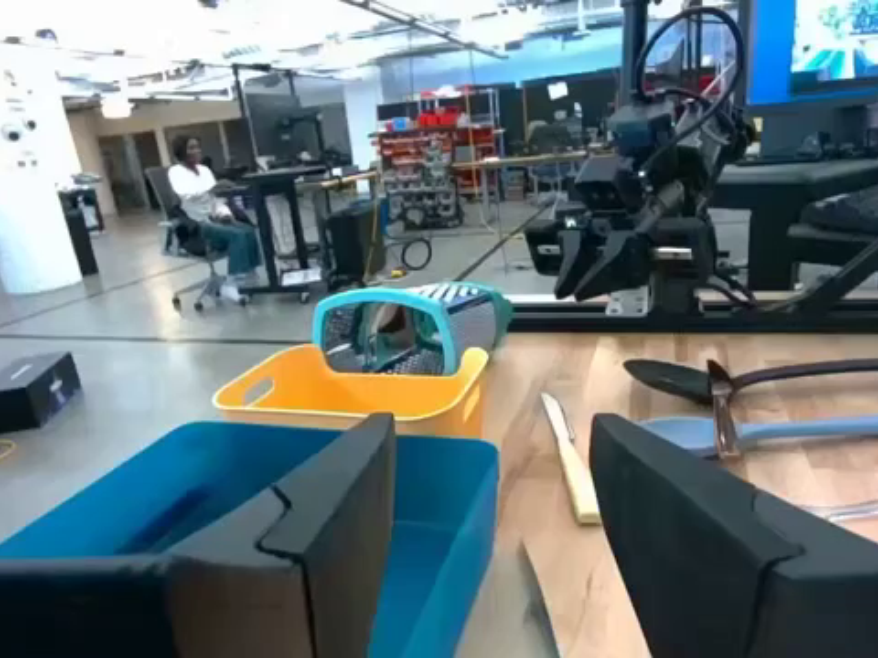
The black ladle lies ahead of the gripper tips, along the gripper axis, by three hundred thirty-two millimetres.
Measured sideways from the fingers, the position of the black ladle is one hundred seventy-three millimetres to the right.
